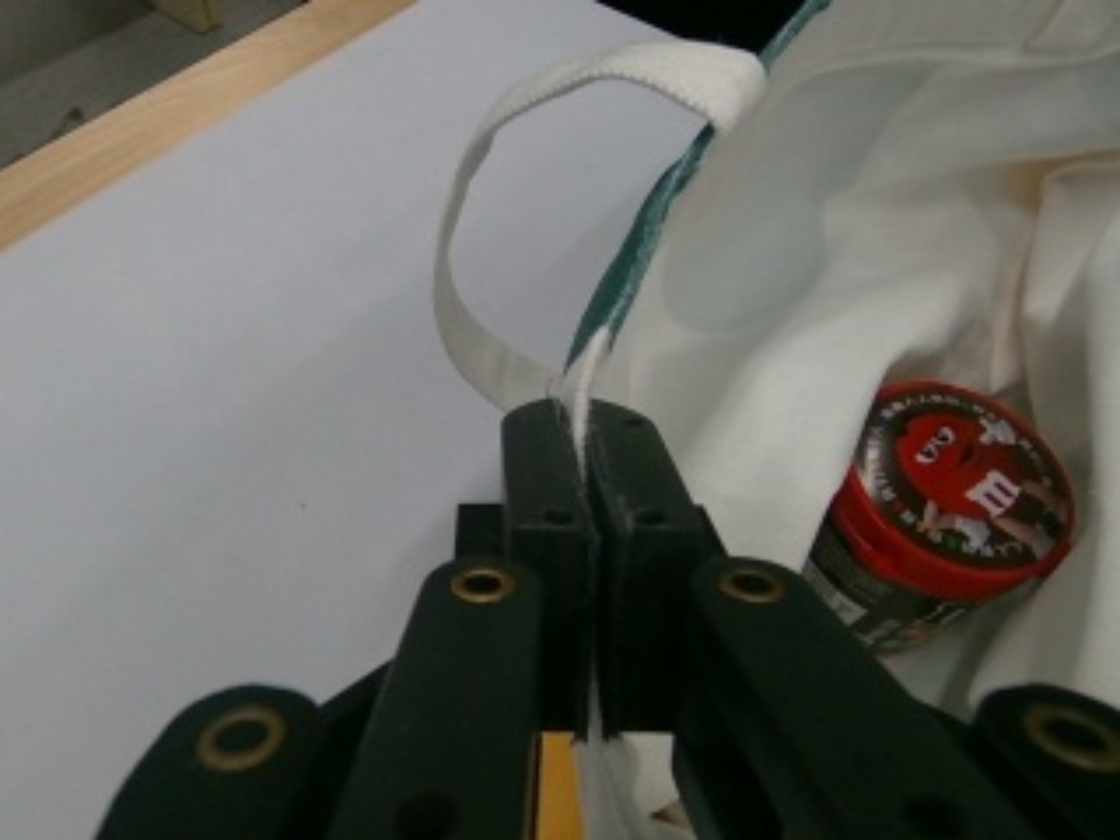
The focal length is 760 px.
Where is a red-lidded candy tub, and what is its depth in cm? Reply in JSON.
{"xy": [950, 505], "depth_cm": 20.5}
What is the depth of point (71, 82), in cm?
137.8
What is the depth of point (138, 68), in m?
1.413
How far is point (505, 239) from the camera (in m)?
0.360
